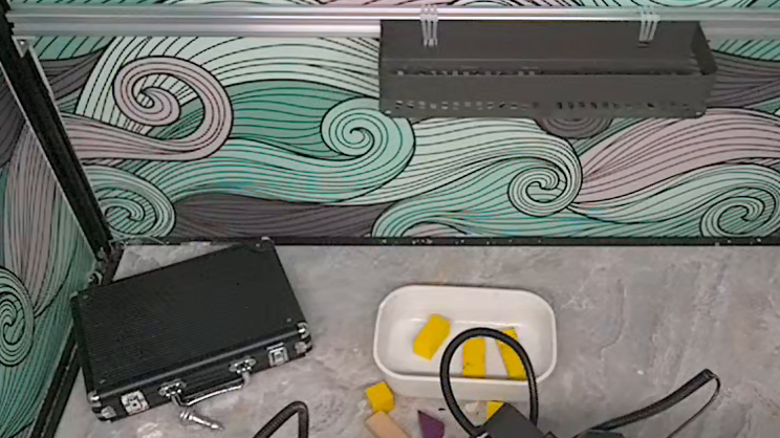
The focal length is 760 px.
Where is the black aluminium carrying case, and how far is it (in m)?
(146, 335), 1.040 m
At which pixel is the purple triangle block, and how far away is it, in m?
(431, 430), 0.995 m
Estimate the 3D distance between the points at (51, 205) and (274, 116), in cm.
35.9
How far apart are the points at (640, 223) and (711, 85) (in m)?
0.377
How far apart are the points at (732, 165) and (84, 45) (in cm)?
94.8
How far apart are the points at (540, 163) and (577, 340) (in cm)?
28.2
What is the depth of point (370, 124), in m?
1.123
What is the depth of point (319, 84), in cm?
106.9
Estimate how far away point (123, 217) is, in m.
1.248
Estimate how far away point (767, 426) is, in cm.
102.1
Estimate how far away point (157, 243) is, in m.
1.264
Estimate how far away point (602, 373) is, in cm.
107.2
